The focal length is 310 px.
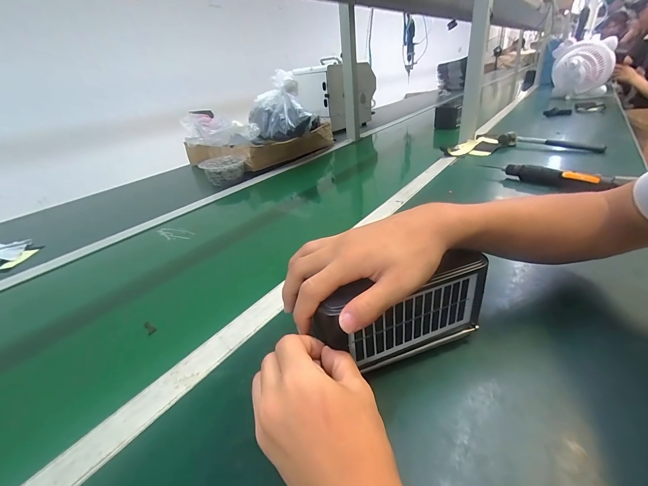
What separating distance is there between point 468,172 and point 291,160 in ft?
1.90

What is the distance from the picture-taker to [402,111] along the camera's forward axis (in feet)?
8.24

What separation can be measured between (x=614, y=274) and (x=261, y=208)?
89.4cm

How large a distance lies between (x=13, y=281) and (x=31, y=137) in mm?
1591

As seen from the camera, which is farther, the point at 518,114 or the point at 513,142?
the point at 518,114

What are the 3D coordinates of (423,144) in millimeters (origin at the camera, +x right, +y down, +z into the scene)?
(707, -701, 2198)

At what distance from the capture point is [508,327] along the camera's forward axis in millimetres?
394

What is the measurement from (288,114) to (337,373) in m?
1.00

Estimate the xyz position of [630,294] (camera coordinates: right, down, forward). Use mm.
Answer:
(367, 61, 369)

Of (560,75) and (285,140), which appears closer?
(285,140)

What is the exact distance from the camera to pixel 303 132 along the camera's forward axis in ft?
3.39

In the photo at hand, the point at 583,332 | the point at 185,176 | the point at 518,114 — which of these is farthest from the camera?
the point at 518,114

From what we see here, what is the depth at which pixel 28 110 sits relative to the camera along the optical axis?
1.48 m

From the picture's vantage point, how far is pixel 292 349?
0.22 meters

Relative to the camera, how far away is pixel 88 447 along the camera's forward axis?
0.886 feet

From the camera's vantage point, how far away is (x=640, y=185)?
0.30m

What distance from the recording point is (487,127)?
1351 mm

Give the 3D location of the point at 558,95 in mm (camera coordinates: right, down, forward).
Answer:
(1260, -790, 1653)

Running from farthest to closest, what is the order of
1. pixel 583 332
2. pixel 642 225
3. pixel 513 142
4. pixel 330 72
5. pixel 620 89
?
pixel 620 89, pixel 330 72, pixel 513 142, pixel 583 332, pixel 642 225

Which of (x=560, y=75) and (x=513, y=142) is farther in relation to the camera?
(x=560, y=75)

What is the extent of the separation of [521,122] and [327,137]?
1.66 metres

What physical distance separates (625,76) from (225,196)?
2.38 metres

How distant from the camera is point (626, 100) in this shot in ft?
6.04
